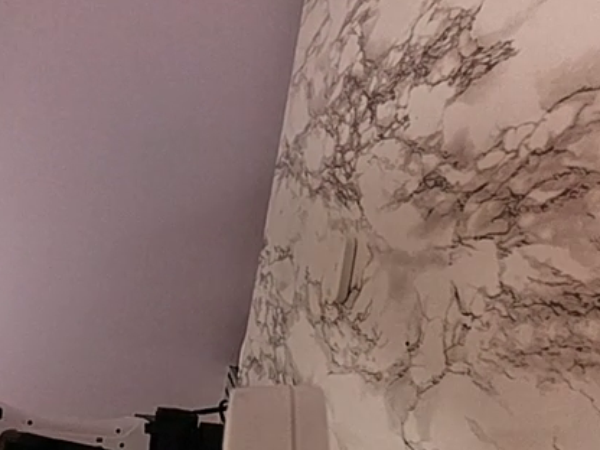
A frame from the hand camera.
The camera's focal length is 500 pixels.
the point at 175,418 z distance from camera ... 58.0 centimetres
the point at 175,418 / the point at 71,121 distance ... 49.7 centimetres
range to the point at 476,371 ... 23.4 centimetres
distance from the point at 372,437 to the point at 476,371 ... 11.9 centimetres
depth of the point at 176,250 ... 79.7 centimetres
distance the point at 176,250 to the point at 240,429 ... 75.7 centimetres
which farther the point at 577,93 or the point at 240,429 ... the point at 577,93
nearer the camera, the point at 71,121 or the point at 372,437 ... the point at 372,437
